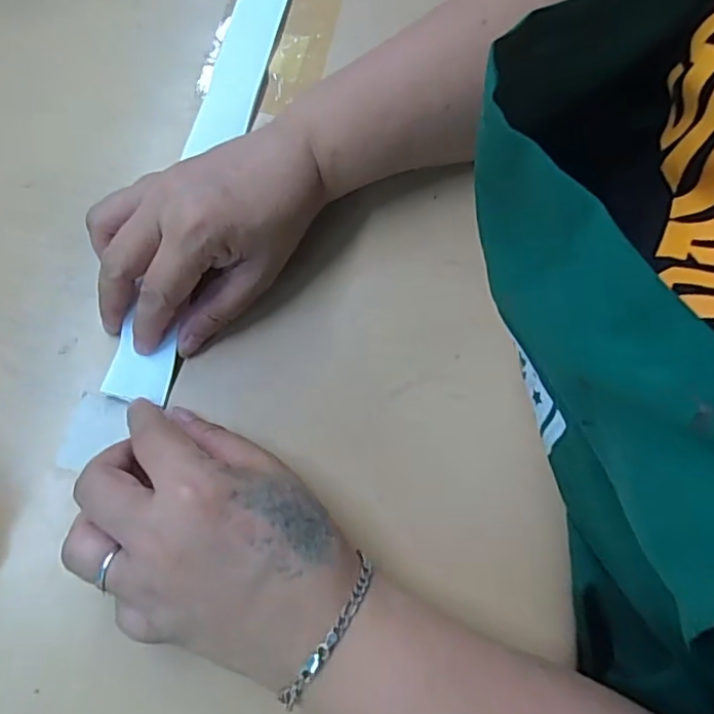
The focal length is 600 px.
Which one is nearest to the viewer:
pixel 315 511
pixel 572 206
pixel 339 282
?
pixel 572 206

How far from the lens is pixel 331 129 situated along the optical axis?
0.267 m

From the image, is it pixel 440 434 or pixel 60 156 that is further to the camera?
pixel 60 156

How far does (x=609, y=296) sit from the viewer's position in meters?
0.167

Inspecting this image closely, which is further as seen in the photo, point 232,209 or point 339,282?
point 339,282

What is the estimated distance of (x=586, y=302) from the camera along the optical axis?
6.94 inches

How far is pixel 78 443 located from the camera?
0.270 meters

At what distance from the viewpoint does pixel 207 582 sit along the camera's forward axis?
0.212 m

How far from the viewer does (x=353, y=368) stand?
28.8 cm

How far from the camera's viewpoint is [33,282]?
0.951ft

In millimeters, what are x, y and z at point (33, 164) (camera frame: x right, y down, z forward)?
(-187, -111, 313)

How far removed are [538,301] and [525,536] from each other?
0.383 feet

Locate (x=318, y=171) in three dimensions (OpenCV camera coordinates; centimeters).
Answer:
(-1.8, -8.5, 26.5)

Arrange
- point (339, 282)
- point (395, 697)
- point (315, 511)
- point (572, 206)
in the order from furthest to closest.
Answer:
point (339, 282) → point (315, 511) → point (395, 697) → point (572, 206)

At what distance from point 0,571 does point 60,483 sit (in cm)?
4.2

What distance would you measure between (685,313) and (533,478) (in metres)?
0.139

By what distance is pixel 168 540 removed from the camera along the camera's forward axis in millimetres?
212

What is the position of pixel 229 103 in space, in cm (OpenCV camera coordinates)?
(-7.4, -14.7, 32.6)

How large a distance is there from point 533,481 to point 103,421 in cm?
19.4

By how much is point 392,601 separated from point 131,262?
169 millimetres

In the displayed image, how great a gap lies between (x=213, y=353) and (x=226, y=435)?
0.046m

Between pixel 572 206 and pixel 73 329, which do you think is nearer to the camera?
pixel 572 206

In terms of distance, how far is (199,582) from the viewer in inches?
8.34
